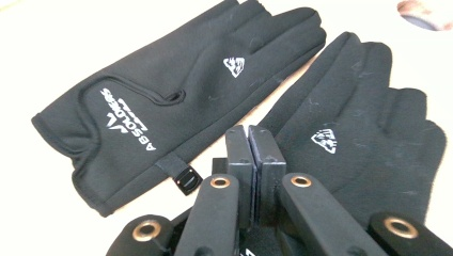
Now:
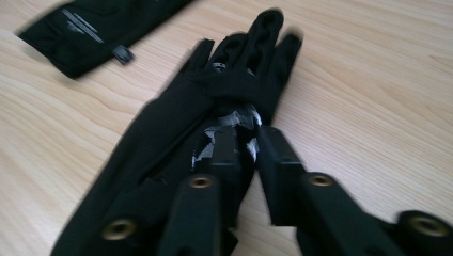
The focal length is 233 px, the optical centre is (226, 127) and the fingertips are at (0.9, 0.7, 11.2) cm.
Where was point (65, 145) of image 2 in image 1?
out of view
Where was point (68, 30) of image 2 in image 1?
[108, 130]
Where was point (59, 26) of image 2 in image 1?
[95, 121]
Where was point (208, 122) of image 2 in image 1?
out of view
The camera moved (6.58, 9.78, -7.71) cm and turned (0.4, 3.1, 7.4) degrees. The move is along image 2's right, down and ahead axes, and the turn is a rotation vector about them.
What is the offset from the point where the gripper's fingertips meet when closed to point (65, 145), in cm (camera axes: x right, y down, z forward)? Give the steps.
In image 1: out of view, so can't triangulate
Depth by eye ≈ 16.8 cm
Right of the camera = (x − centre x) × depth ÷ focal length = (65 − 226) × 16.8 ÷ 233 = -11.6 cm
Down from the camera = (y − centre y) × depth ÷ focal length = (145 − 127) × 16.8 ÷ 233 = 1.3 cm
From the fingertips = (right, down, depth) − fingertips = (-11.6, 1.3, 16.8) − (0.9, 0.7, 11.2) = (-12.5, 0.6, 5.6) cm
Between the fingers? no
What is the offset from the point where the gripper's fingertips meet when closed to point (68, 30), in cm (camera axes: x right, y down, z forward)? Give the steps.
In image 1: (108, 130)
Lens distortion: small
Without the rotation = (108, 130) rotated by (-0.4, -3.1, -7.4) degrees = (93, 148)
Disparity in y = 148 − 30 = 118 px
Pixels from centre = 148 − 127 = 21 px
Depth = (focal length × move down − pixels from centre × move ahead) ÷ disparity = (233 × 9.78 − 21 × (-7.71)) ÷ 118 = (2278.74 − (-161.91)) ÷ 118 = 2440.65 ÷ 118 = 20.7 cm
Right of the camera ≈ -14.1 cm
Down from the camera ≈ -8.8 cm
From the fingertips = (right, down, depth) − fingertips = (-14.1, -8.8, 20.7) − (0.9, 0.7, 11.2) = (-15.0, -9.5, 9.5) cm
Between the fingers? no
